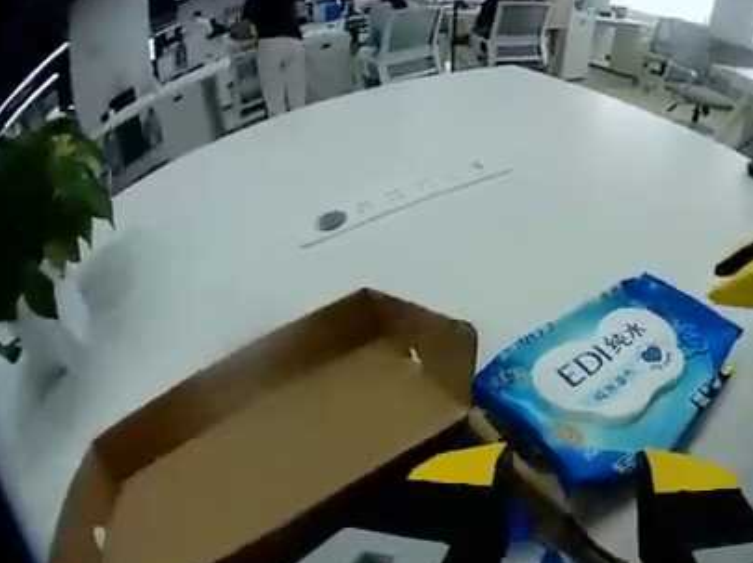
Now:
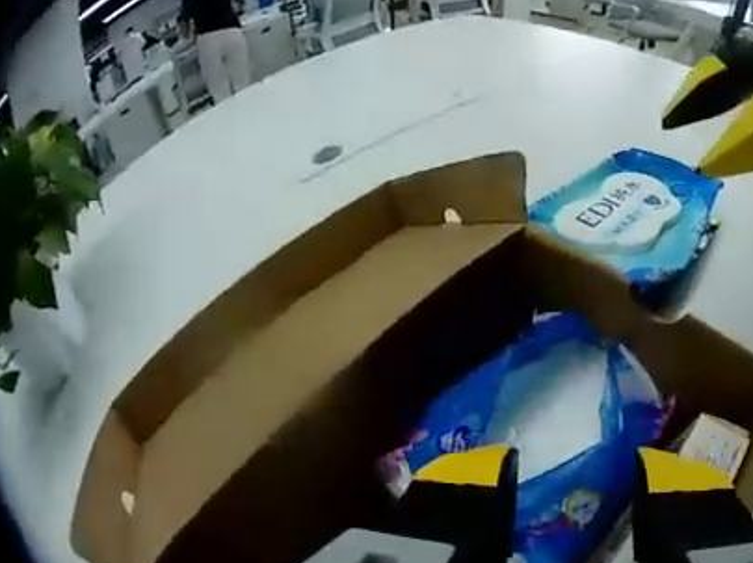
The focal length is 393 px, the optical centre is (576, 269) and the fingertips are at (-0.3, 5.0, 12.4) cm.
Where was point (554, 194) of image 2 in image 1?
[541, 331]
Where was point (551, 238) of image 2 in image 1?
[499, 428]
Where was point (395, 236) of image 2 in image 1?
[370, 348]
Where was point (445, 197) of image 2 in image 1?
[411, 335]
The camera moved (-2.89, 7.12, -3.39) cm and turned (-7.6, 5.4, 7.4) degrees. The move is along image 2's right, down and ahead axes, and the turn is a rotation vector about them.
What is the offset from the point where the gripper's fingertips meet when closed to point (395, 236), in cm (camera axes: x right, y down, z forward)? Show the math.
Match in image 1: (370, 348)
Lens distortion: too large to triangulate
Estimated depth ~ 27.6 cm
Right of the camera ~ -13.8 cm
Down from the camera ~ -2.5 cm
From the fingertips = (right, down, depth) - fingertips = (-13.8, -2.5, 27.6) - (-0.3, 5.0, 12.4) = (-13.5, -7.5, 15.2) cm
Between the fingers? no
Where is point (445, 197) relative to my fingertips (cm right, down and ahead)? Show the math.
Match in image 1: (411, 335)
Lens distortion: too large to triangulate
Estimated depth ~ 24.4 cm
Right of the camera ~ -8.6 cm
Down from the camera ~ -4.7 cm
From the fingertips = (right, down, depth) - fingertips = (-8.6, -4.7, 24.4) - (-0.3, 5.0, 12.4) = (-8.3, -9.7, 12.0) cm
Between the fingers? no
